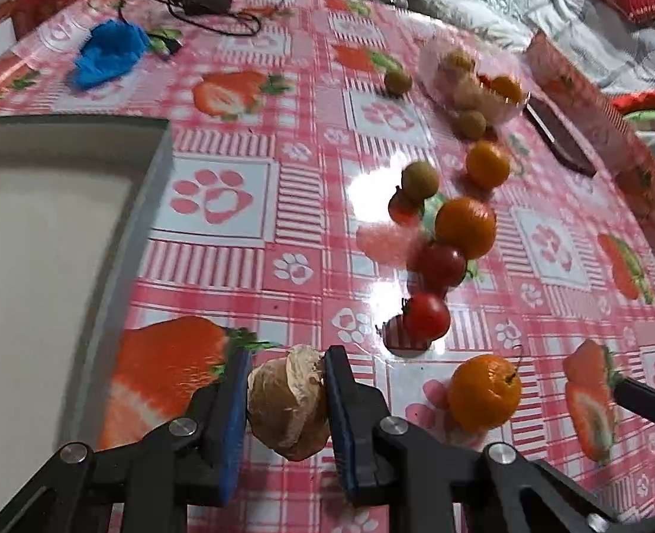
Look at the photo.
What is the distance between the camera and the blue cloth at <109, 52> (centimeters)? about 26.2 cm
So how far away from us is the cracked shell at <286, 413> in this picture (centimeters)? about 9.4 cm
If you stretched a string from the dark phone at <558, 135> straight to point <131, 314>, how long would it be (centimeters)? about 49.1 cm
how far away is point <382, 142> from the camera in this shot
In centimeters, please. about 26.7 cm
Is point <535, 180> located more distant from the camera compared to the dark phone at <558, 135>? no
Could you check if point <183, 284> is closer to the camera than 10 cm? no
